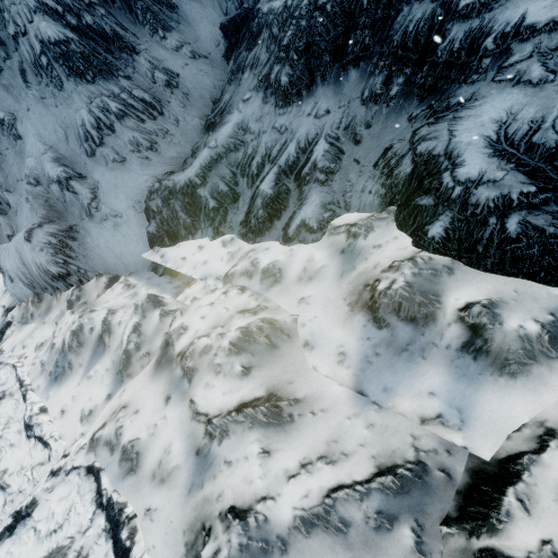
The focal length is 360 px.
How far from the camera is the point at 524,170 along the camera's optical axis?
610 centimetres

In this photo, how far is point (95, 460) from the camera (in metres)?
7.44

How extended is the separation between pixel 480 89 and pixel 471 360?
16.6 feet

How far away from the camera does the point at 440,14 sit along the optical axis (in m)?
8.36

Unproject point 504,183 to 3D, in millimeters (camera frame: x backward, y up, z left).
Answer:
(-6087, 1481, -3521)

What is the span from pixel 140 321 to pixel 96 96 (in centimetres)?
927

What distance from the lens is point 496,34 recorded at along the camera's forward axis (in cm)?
724

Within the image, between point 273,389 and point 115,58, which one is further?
point 115,58

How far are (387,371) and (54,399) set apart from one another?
29.5 ft

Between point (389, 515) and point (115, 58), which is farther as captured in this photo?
point (115, 58)

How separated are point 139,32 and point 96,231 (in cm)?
805

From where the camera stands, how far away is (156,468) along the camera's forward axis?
6.56m

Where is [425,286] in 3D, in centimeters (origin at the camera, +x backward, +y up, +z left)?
(-635, -16, -246)

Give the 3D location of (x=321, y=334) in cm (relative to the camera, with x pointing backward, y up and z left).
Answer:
(-719, -112, -82)

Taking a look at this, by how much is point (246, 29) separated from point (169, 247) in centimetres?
937

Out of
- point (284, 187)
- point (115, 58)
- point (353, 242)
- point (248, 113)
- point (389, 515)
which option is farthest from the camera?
point (115, 58)

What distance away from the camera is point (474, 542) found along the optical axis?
419 centimetres

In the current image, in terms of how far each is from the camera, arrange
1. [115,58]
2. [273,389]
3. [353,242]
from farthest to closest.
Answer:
[115,58] > [353,242] > [273,389]

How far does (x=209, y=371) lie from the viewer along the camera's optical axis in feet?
23.8

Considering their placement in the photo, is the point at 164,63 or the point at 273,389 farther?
the point at 164,63

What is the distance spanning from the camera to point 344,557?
4.51m

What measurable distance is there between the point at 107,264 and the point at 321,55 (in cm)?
962

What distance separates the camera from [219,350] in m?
7.39
